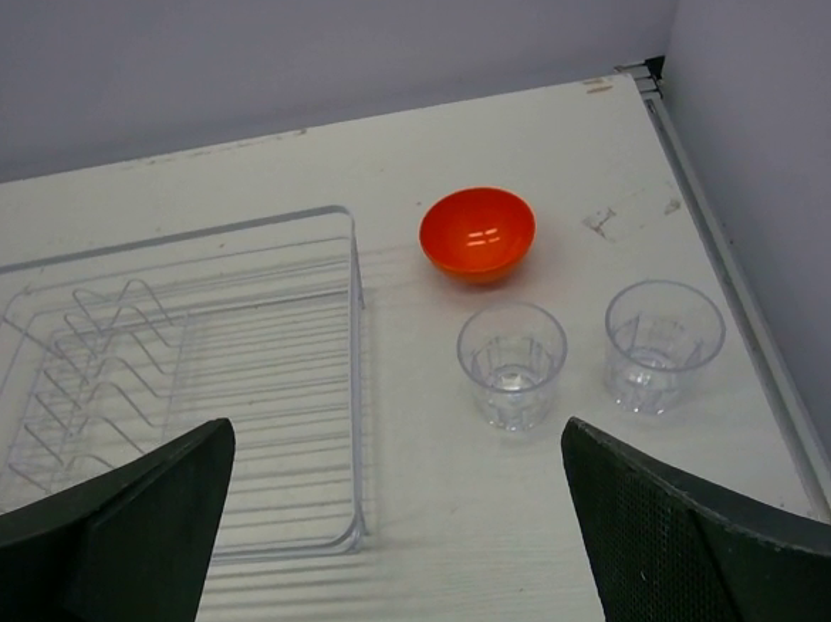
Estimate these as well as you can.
**Question:** I need to know whether the cup @ (510, 345) is less than 0.2 meters from the hand's fingertips. Answer in JSON.
**Answer:** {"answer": false}

